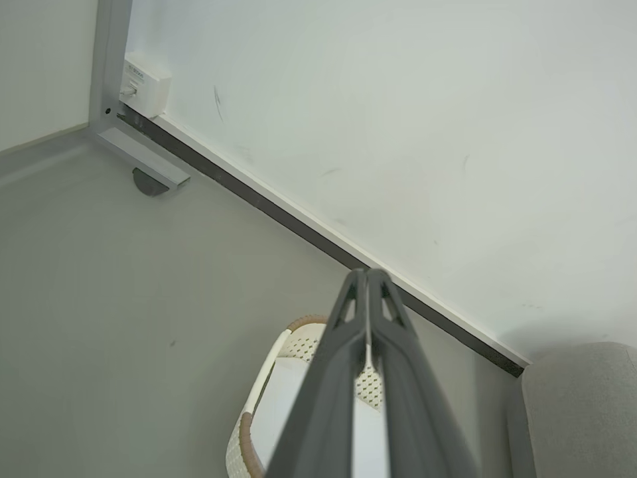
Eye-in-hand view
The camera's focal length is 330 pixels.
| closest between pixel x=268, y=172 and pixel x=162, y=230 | pixel x=162, y=230 |
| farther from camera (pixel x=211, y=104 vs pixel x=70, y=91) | pixel x=211, y=104 |
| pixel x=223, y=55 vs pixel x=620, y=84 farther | pixel x=223, y=55 |
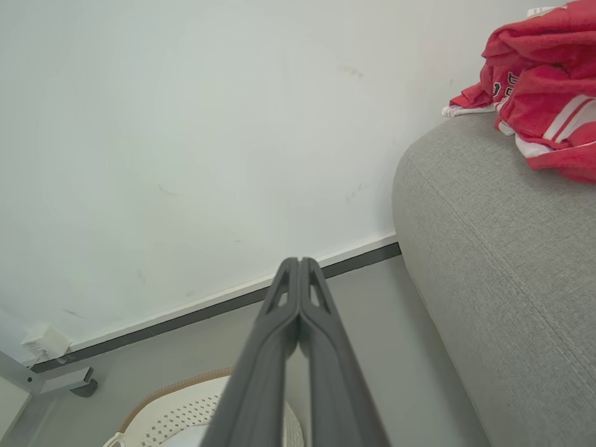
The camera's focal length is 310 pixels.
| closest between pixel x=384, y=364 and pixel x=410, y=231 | pixel x=410, y=231 |
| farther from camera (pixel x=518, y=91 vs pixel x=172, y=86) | pixel x=172, y=86 |
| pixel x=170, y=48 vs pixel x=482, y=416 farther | pixel x=170, y=48 |
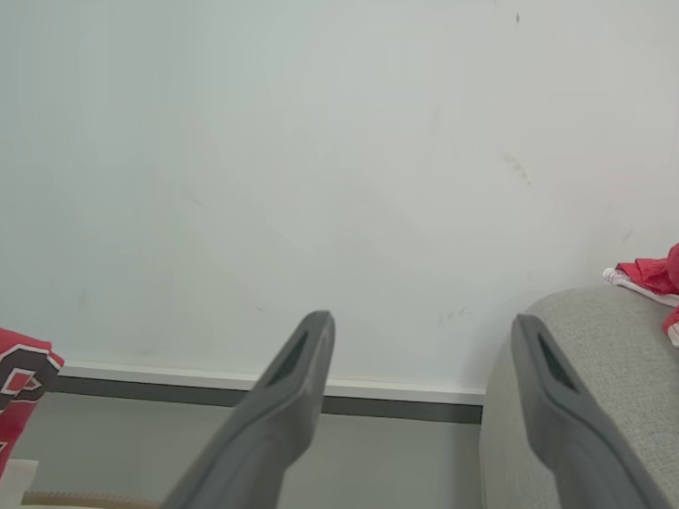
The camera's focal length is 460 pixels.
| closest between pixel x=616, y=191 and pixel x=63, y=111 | pixel x=616, y=191 |
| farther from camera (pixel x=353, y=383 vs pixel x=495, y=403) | pixel x=353, y=383 |
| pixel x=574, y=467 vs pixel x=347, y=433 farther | pixel x=347, y=433 |
